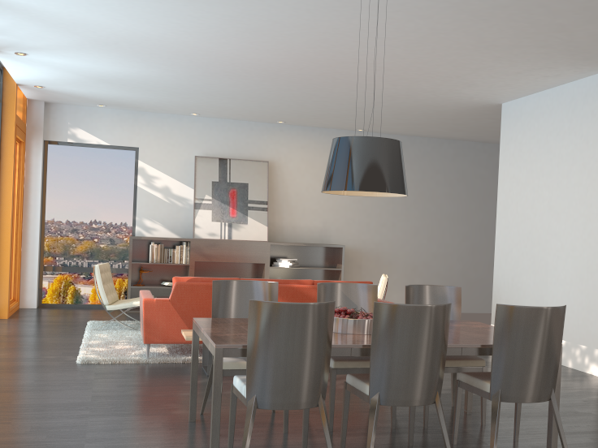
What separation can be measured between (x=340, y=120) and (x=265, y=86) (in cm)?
260

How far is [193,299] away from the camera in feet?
23.2

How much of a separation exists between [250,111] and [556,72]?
498 centimetres

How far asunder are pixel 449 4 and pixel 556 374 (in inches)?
116

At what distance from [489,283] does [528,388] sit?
9290 mm

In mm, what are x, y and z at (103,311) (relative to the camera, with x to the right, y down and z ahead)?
(-2975, 1336, 11134)

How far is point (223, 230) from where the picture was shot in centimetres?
1163

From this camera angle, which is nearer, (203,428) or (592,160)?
(203,428)

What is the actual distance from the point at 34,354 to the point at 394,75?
15.8 feet

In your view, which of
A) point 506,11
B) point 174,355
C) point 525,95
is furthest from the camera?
point 525,95

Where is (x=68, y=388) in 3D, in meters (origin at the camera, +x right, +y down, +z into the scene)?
(-1.84, 1.32, 5.84)

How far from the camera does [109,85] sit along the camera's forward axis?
9657mm

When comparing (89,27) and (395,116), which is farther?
(395,116)

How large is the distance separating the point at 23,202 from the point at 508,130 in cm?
716

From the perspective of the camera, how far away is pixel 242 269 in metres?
11.4

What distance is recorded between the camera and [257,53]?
749cm

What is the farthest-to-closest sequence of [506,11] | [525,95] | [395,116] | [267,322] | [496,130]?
[496,130]
[395,116]
[525,95]
[506,11]
[267,322]

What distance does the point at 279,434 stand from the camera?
15.4 ft

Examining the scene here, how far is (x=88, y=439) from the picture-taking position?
4.46m

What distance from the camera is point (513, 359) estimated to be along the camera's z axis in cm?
413

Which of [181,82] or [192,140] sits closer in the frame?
[181,82]

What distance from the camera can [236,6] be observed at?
19.5 feet

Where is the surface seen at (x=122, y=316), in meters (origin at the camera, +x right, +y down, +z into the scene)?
(-2.55, 1.35, 10.53)
